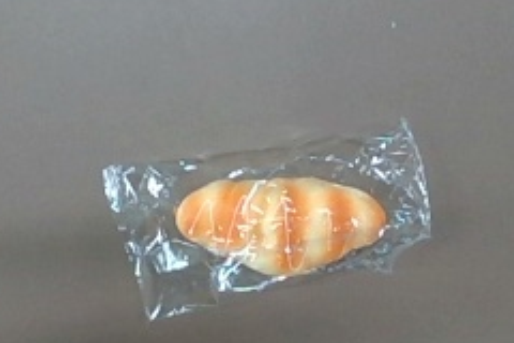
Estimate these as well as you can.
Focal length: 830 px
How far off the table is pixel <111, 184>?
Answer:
Its height is 0.0 centimeters.
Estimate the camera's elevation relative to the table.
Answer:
The camera is at 53.9 centimeters.
